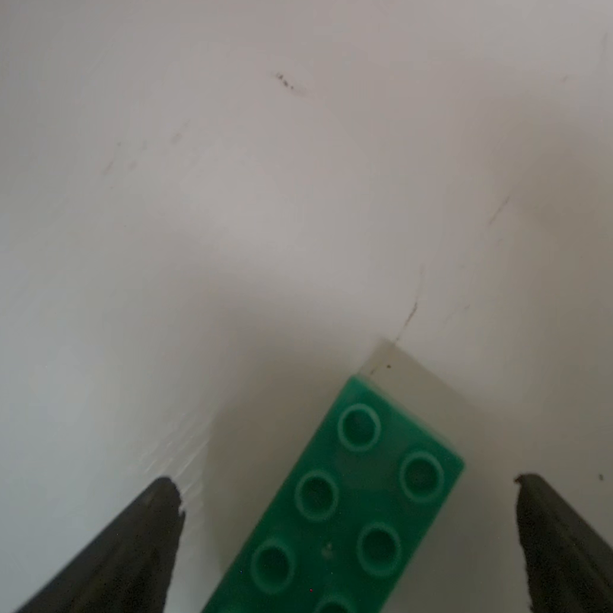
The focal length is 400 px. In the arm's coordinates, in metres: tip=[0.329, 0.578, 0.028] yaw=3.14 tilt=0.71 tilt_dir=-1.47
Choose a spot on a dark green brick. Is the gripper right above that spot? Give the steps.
Dark green brick: pixel (342, 545)
Spot straight below the gripper: (338, 507)
Gap right in the picture ~ 0.001 m
Gap up in the picture ~ -0.005 m
Picture right, in the arm's axes = (cos(yaw), sin(yaw)) = (cos(3.14), sin(3.14)) = (-1.000, 0.002)
Picture up, in the arm's axes = (-sin(yaw), cos(yaw)) = (-0.002, -1.000)
Move = gap right * picture right + gap up * picture up = 0.001 * (-1.000, 0.002) + (-0.005) * (-0.002, -1.000) = (-0.001, 0.005) m
Target = tip + move = (0.329, 0.578) + (-0.001, 0.005) = (0.328, 0.583) m
Distance to move = sqrt((-0.001)**2 + 0.005**2) = 0.005 m
Lined up (within 0.02 m)? 0.005 < 0.02, so yes
